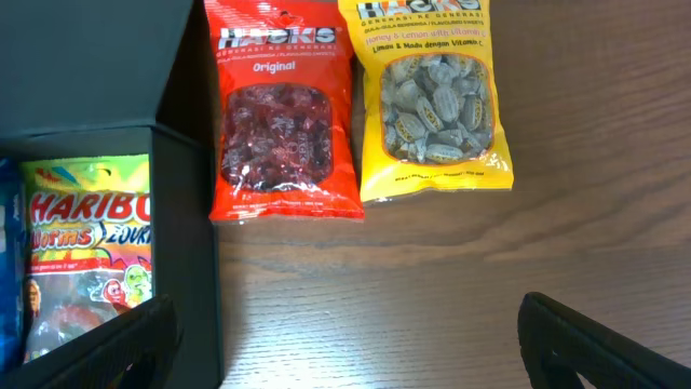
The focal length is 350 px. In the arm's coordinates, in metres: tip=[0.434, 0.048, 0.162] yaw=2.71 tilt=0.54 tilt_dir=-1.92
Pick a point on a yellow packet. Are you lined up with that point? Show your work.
Yellow packet: pixel (435, 147)
Spot straight below the gripper: (355, 263)
Offset right in the picture ~ 0.056 m
Offset up in the picture ~ 0.082 m
Picture right, in the arm's axes = (cos(yaw), sin(yaw)) = (cos(2.71), sin(2.71)) = (-0.908, 0.418)
Picture up, in the arm's axes = (-sin(yaw), cos(yaw)) = (-0.418, -0.908)
Move = offset right * picture right + offset up * picture up = 0.056 * (-0.908, 0.418) + 0.082 * (-0.418, -0.908) = (-0.085, -0.051) m
Target = tip + move = (0.434, 0.048) + (-0.085, -0.051) = (0.349, -0.003) m
Distance to move = sqrt((-0.085)**2 + (-0.051)**2) = 0.099 m
Lined up (within 0.02 m)? 0.099 >= 0.02, so no
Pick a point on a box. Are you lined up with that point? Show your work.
Box: pixel (106, 93)
Spot straight below the gripper: (355, 263)
Offset right in the picture ~ -0.147 m
Offset up in the picture ~ 0.105 m
Picture right, in the arm's axes = (cos(yaw), sin(yaw)) = (cos(2.71), sin(2.71)) = (-0.908, 0.418)
Picture up, in the arm's axes = (-sin(yaw), cos(yaw)) = (-0.418, -0.908)
Move = offset right * picture right + offset up * picture up = -0.147 * (-0.908, 0.418) + 0.105 * (-0.418, -0.908) = (0.090, -0.157) m
Target = tip + move = (0.434, 0.048) + (0.090, -0.157) = (0.524, -0.109) m
Distance to move = sqrt(0.090**2 + (-0.157)**2) = 0.181 m
Lined up (within 0.02 m)? 0.181 >= 0.02, so no
